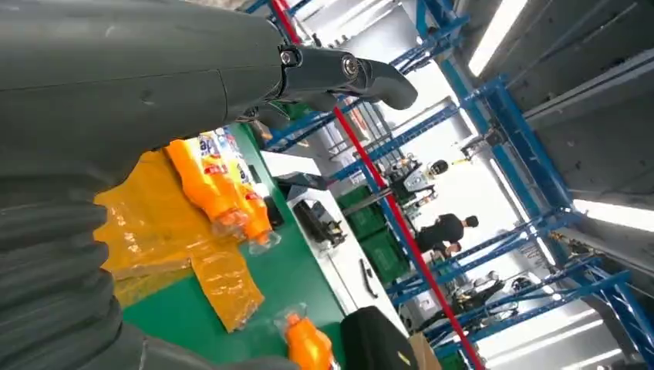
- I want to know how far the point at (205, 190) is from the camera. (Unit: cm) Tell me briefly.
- 51.1 centimetres or so.
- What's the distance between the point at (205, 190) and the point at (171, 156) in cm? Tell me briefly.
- About 7.9 centimetres.
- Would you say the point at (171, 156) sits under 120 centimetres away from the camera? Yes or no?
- yes
